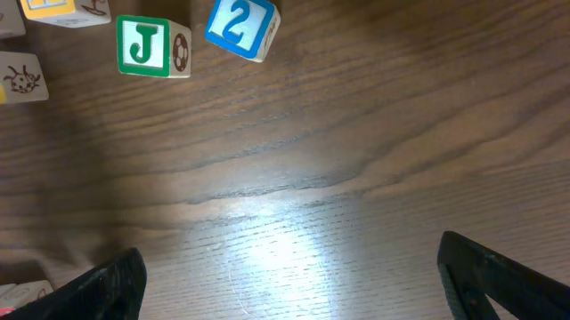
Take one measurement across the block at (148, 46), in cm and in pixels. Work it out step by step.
Actual span ≈ 3.9 cm
Opposite edges: (118, 44), (191, 49)
Span in the image = √((191 − 118)² + (49 − 44)²) = 73 px
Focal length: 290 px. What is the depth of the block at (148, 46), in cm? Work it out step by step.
Distance = focal length × actual span / span in the image = 290 × 3.9 / 73 = 15.5 cm
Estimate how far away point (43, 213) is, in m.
0.226
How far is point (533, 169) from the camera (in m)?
0.186
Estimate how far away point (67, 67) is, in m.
0.192
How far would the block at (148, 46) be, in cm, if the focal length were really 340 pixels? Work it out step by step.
Distance = focal length × actual span / span in the image = 340 × 3.9 / 73 = 18.2 cm
